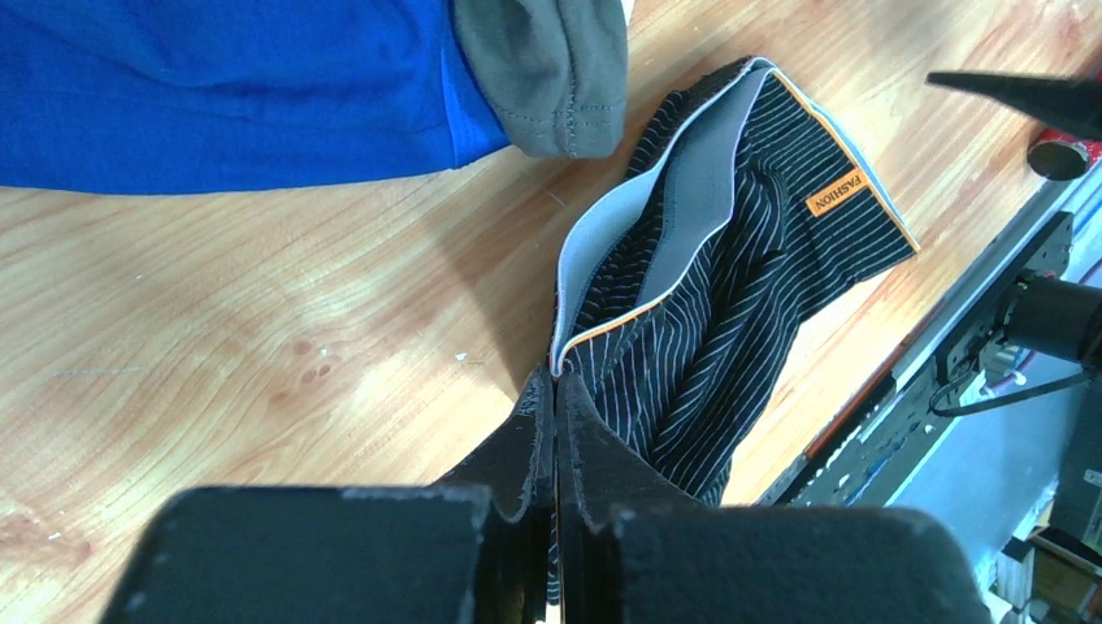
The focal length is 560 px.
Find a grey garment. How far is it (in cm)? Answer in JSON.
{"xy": [545, 46], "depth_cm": 15.2}
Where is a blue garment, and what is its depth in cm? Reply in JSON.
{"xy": [173, 96], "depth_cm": 14.4}
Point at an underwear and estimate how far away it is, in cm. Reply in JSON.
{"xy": [747, 221], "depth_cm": 25.5}
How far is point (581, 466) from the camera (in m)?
0.085
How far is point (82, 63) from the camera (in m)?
0.131
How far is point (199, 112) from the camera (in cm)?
14.9
